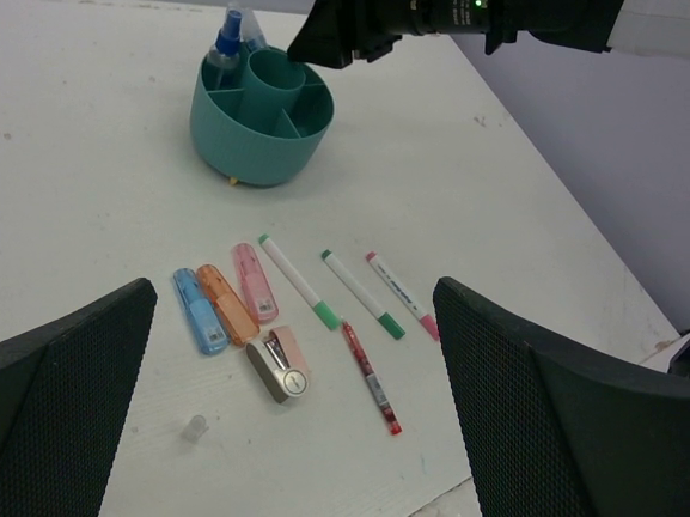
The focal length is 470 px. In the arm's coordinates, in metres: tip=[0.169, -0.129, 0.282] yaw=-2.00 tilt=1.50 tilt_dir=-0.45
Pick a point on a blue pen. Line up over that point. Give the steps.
Blue pen: at (209, 334)
Where the gripper would land: (175, 471)
Gap right in the picture ≈ 0.009 m
Gap up in the picture ≈ 0.106 m
Picture right, in the arm's axes = (cos(yaw), sin(yaw)) = (cos(-2.00), sin(-2.00)) = (-0.416, -0.909)
Picture up, in the arm's axes = (-sin(yaw), cos(yaw)) = (0.909, -0.416)
Move = gap right × picture right + gap up × picture up = 0.009 × (-0.416, -0.909) + 0.106 × (0.909, -0.416) = (0.093, -0.052) m
New position = tip + move = (0.169, -0.129) + (0.093, -0.052) = (0.262, -0.181) m
Length of the move = √(0.093² + (-0.052)²) = 0.107 m
Already lined up (within 0.02 m)? 0.107 ≥ 0.02, so no
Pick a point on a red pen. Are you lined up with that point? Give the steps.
Red pen: at (361, 358)
Where the gripper would land: (175, 471)
Gap right in the picture ≈ 0.160 m
Gap up in the picture ≈ 0.110 m
Picture right, in the arm's axes = (cos(yaw), sin(yaw)) = (cos(-2.00), sin(-2.00)) = (-0.416, -0.909)
Picture up, in the arm's axes = (-sin(yaw), cos(yaw)) = (0.909, -0.416)
Move = gap right × picture right + gap up × picture up = 0.160 × (-0.416, -0.909) + 0.110 × (0.909, -0.416) = (0.033, -0.191) m
New position = tip + move = (0.169, -0.129) + (0.033, -0.191) = (0.202, -0.320) m
Length of the move = √(0.033² + (-0.191)²) = 0.194 m
Lined up (within 0.02 m)? 0.194 ≥ 0.02, so no
